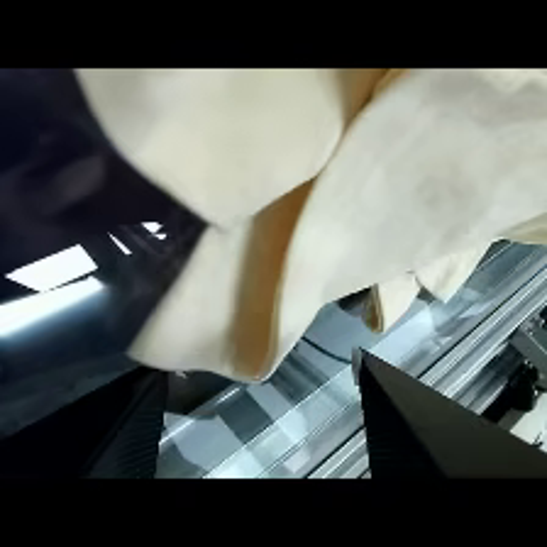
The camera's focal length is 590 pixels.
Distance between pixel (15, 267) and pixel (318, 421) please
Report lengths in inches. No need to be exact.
8 inches

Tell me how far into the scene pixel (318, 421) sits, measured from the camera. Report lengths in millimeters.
300 millimeters

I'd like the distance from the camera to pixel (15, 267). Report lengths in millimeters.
146 millimeters

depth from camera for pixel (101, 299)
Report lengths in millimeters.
172 millimeters

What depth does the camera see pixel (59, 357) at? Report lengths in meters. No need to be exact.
0.17 meters

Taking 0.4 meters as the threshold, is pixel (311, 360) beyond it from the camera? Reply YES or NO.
NO

